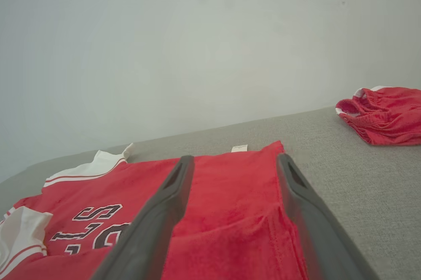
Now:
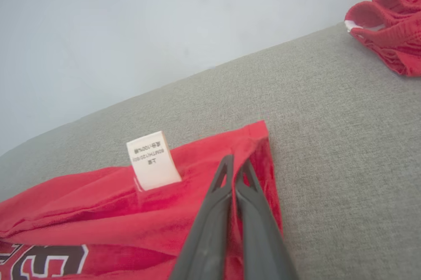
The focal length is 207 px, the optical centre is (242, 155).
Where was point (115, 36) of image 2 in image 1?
[161, 89]
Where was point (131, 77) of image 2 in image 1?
[163, 121]
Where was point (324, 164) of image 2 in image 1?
[324, 186]
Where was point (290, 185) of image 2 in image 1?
hidden
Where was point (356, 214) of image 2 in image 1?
[343, 211]
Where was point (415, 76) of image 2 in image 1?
[376, 145]
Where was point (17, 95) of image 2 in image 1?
[56, 119]
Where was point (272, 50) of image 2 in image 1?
[284, 118]
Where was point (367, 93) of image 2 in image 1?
[348, 151]
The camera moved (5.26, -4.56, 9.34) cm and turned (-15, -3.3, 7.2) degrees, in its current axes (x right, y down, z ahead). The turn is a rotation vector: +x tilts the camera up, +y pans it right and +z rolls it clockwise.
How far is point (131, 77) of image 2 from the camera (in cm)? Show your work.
Match in image 1: (163, 121)
Lens distortion: small
Corrected for the turn = (163, 121) rotated by (15, 3.3, -7.2) degrees = (164, 73)
Parallax in x = 164 − 131 = 33 px
Pixels from centre = 164 − 242 = -78 px
Depth = (focal length × move right − pixels from centre × move ahead) / parallax = (207 × 5.26 − (-78) × 9.34) / 33 = (1088.82 − (-728.52)) / 33 = 1817.34 / 33 = 55.1 cm
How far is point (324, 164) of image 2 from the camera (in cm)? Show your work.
Match in image 1: (324, 186)
Lens distortion: small
Corrected for the turn = (324, 186) rotated by (15, 3.3, -7.2) degrees = (338, 120)
Parallax in y = 120 − 164 = -44 px
Pixels from centre = 120 − 155 = -35 px
Depth = (focal length × move down − pixels from centre × move ahead) / parallax = (207 × (-4.56) − (-35) × 9.34) / (-44) = (-943.92 − (-326.9)) / (-44) = -617.02 / (-44) = 14.0 cm
